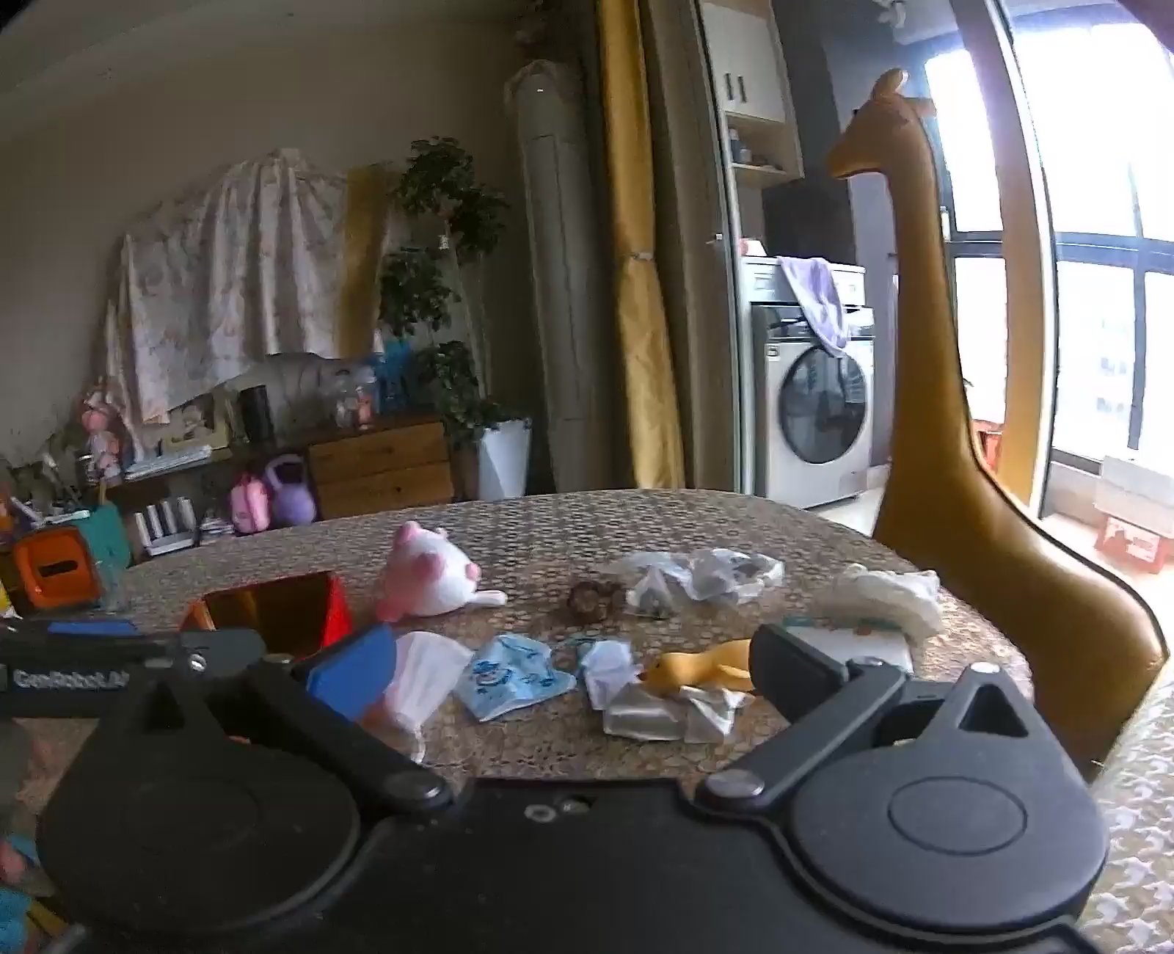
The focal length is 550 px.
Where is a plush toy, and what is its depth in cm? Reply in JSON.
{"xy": [430, 577], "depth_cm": 52.3}
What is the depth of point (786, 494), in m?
2.04
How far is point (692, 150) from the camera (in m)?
1.54
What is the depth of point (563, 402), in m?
2.02
